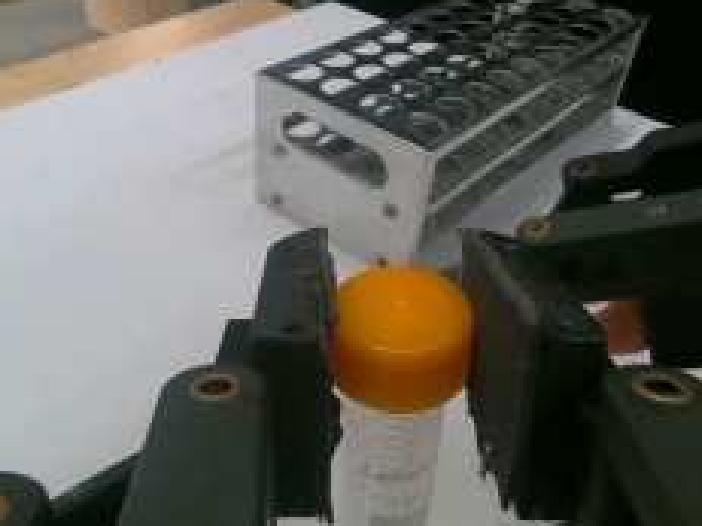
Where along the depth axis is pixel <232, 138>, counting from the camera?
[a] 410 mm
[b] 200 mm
a
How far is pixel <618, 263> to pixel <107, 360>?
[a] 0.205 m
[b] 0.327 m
a
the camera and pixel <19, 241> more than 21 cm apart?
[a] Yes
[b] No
a
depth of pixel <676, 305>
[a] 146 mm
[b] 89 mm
a
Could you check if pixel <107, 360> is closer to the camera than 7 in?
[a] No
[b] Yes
a
